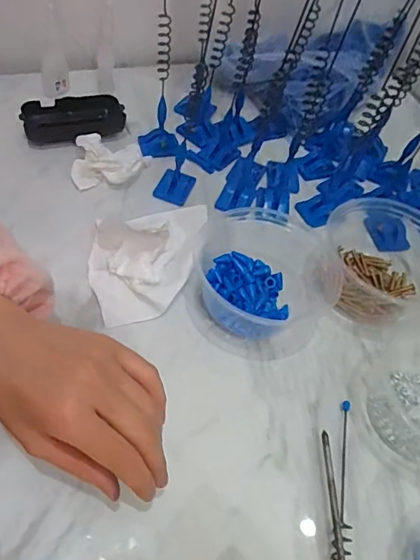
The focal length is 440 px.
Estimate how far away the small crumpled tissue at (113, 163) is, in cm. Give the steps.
Edge pixels: (73, 162), (147, 162)
Physical span ≈ 7.7 cm
Span in pixels = 147 - 73 = 74 px
Depth = focal length · physical span / span in pixels = 440 · 7.7 / 74 = 45.8 cm
